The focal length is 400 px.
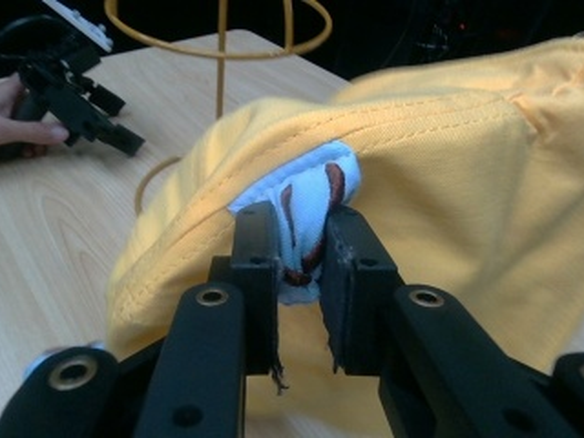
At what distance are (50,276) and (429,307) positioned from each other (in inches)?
12.66

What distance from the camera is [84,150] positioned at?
426 mm

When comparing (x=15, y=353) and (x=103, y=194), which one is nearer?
(x=15, y=353)

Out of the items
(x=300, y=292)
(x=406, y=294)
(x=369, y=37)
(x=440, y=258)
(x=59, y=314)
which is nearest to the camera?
(x=406, y=294)

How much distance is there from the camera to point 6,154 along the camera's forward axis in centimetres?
39.2

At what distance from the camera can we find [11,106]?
0.369m

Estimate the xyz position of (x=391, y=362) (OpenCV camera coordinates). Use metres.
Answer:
(0.018, 0.027, 0.076)

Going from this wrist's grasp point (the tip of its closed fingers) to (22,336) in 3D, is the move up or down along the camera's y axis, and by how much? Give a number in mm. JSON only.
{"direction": "down", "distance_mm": 78}

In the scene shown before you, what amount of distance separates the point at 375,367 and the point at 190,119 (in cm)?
47.2

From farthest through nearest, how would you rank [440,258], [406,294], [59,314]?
1. [59,314]
2. [440,258]
3. [406,294]

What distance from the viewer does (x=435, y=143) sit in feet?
0.348

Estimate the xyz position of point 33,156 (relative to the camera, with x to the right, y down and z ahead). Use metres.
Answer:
(-0.279, -0.068, 0.403)

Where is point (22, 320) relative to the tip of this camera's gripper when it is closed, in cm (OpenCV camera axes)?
(-19.7, 6.8, 16.1)

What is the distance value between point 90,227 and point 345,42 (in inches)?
55.56

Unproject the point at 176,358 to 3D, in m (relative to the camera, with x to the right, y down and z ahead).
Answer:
(-0.017, 0.020, 0.057)

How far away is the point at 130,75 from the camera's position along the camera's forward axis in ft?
1.859

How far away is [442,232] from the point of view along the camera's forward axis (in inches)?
5.11

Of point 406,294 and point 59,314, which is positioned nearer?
point 406,294

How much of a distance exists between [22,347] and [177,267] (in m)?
0.228

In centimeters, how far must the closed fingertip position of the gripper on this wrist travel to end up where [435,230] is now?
4.9

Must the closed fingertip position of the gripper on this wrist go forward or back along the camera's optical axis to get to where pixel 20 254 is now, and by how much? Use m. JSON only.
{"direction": "forward", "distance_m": 0.201}

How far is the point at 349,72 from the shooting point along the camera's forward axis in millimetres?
1586

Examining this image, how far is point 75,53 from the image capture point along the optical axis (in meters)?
0.365

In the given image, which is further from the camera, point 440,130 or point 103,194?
point 103,194

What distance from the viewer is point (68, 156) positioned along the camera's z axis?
1.359ft

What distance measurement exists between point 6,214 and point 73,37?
180mm

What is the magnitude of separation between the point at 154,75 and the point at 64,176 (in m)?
0.254
